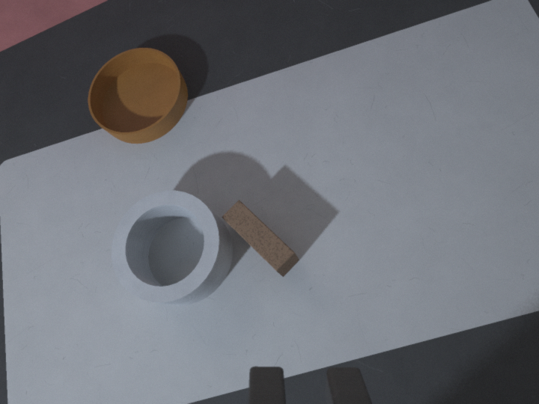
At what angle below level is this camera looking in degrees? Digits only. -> 70
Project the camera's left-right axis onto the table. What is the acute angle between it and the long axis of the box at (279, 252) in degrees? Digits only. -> 45
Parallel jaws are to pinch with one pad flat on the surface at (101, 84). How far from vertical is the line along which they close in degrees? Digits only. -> 88
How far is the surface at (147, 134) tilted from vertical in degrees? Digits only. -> 1
